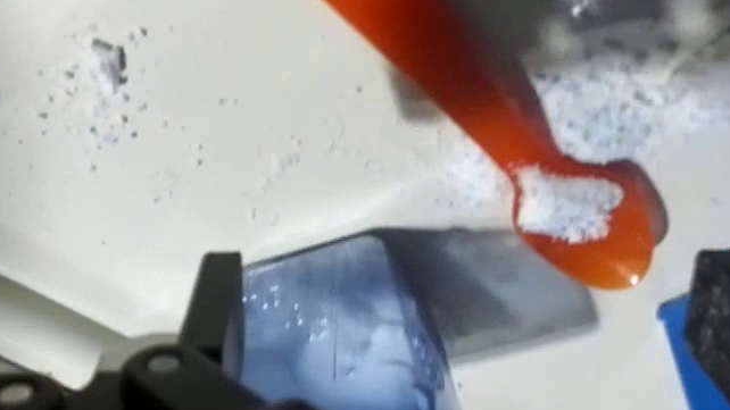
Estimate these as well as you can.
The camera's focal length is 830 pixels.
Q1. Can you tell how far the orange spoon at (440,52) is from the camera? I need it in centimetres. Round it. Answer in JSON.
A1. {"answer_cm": 19}

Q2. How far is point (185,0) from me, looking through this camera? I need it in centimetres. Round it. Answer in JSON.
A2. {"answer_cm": 18}

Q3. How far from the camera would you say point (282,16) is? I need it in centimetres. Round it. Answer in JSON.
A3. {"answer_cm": 19}

